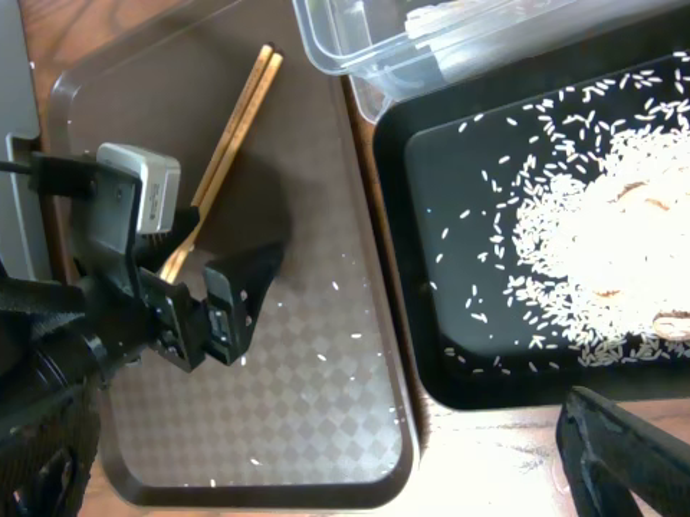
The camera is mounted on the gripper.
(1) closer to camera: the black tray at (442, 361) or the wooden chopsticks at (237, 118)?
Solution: The black tray.
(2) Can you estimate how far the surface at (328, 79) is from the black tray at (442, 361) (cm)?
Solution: 21.6 cm.
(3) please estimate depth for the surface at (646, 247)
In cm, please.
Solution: 27.2 cm.
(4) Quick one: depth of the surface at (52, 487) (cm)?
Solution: 8.1 cm.
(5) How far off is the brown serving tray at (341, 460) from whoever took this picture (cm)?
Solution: 34.1 cm.
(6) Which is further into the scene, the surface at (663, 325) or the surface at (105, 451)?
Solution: The surface at (105, 451).
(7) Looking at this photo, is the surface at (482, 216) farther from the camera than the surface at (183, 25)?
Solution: No.
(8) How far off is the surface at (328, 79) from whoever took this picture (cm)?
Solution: 34.1 cm.
